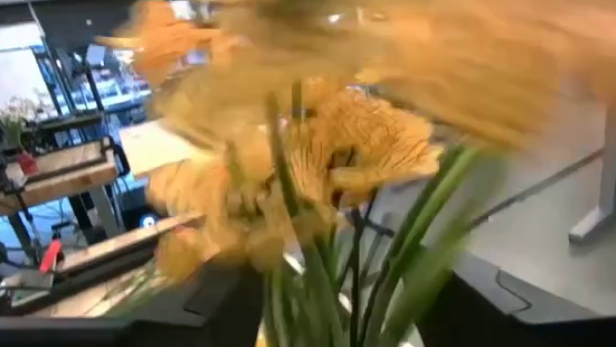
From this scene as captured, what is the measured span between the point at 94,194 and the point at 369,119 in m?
1.671

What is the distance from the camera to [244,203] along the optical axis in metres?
0.082

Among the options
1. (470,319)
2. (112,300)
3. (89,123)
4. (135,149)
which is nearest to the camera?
(470,319)

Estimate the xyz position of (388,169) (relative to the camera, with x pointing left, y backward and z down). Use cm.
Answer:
(-1.8, -7.9, -0.1)

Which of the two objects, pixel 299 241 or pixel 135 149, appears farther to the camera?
pixel 135 149

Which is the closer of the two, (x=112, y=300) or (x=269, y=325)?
(x=269, y=325)

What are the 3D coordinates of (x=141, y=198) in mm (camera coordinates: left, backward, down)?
(971, -2101, 147)

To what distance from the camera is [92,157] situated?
1729 mm

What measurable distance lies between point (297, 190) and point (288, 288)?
0.92 inches

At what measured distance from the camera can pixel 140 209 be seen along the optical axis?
6.784ft

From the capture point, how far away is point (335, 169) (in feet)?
0.270

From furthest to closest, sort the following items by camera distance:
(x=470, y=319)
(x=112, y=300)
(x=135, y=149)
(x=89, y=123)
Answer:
1. (x=89, y=123)
2. (x=135, y=149)
3. (x=112, y=300)
4. (x=470, y=319)

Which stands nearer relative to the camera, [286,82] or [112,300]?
[286,82]

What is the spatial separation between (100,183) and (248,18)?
63.85 inches

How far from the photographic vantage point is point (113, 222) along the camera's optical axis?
1554 mm

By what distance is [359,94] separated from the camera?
0.079 m

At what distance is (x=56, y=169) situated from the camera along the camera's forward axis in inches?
63.23

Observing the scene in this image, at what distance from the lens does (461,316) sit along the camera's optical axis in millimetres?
74

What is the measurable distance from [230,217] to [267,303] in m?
0.023

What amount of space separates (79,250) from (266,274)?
737mm

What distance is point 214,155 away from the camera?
83 millimetres

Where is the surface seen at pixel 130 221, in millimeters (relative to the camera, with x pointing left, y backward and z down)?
(1005, -2032, 269)

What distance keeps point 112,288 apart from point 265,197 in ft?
1.913
